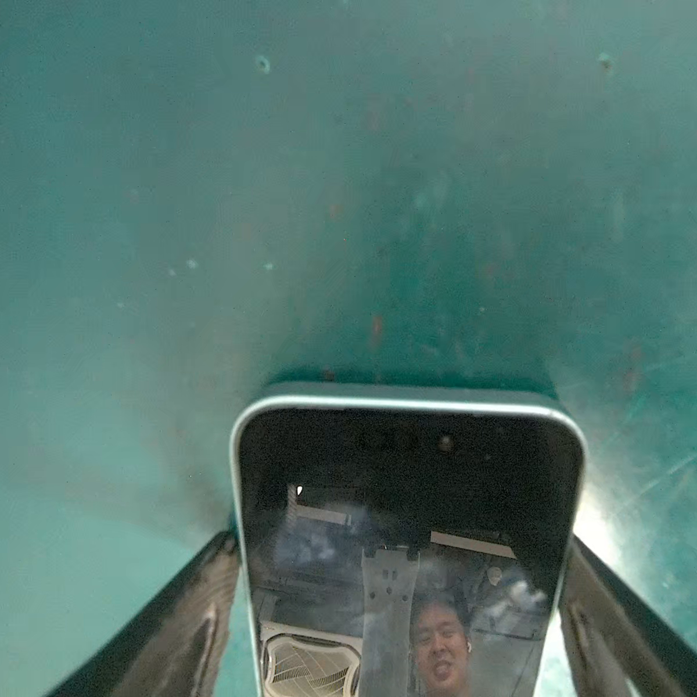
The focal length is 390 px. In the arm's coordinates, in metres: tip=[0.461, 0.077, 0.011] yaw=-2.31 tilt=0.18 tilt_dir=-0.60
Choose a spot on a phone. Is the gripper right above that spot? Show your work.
Phone: at (405, 495)
Spot straight below the gripper: (388, 559)
Error right in the image ≈ 0.004 m
Error up in the image ≈ 0.024 m
Image right, in the arm's axes = (cos(yaw), sin(yaw)) = (cos(-2.31), sin(-2.31)) = (-0.674, -0.739)
Image up, in the arm's axes = (-sin(yaw), cos(yaw)) = (0.739, -0.674)
Move = error right * image right + error up * image up = 0.004 * (-0.674, -0.739) + 0.024 * (0.739, -0.674) = (0.015, -0.019) m
New position = tip + move = (0.461, 0.077) + (0.015, -0.019) = (0.476, 0.058) m
Length of the move = sqrt(0.015^2 + (-0.019)^2) = 0.024 m
Lined up (within 0.02 m)? 0.024 >= 0.02, so no
